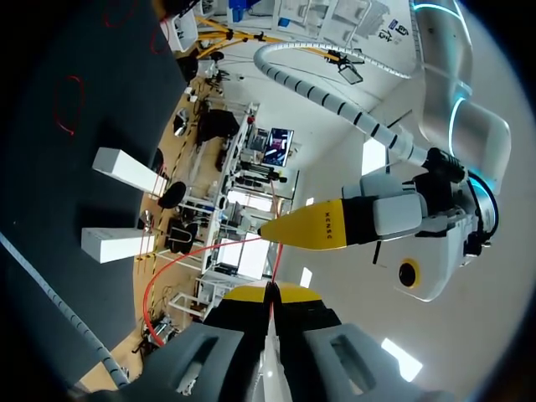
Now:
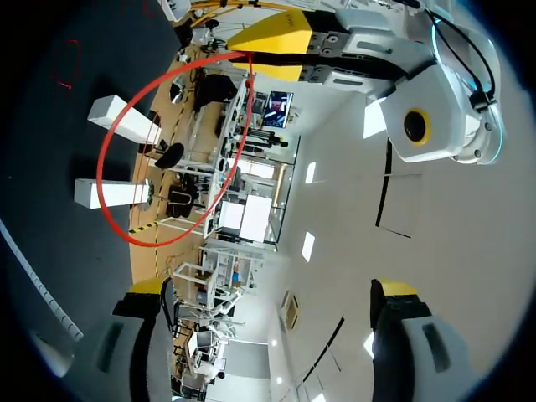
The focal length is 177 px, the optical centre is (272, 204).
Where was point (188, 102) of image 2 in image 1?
[190, 135]
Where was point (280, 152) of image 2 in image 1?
[279, 187]
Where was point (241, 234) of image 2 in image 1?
[239, 271]
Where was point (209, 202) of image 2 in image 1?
[209, 239]
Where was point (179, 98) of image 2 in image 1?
[182, 131]
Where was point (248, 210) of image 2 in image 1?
[246, 247]
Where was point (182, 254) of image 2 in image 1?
[178, 284]
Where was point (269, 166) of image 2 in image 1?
[267, 199]
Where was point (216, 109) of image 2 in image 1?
[217, 143]
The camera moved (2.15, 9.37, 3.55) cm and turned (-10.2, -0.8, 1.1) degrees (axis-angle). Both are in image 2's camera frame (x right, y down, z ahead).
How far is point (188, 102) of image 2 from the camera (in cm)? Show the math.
In image 1: (190, 135)
Lens distortion: too large to triangulate
Depth ≈ 199.6 cm
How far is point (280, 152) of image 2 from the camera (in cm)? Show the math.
In image 1: (279, 187)
Lens distortion: small
With the camera's turn undone = (279, 187) rotated by (10.2, 0.8, -1.1) degrees = (281, 154)
Shift in y = 154 - 152 = 2 px, too small to triangulate
Depth ≈ 614.5 cm
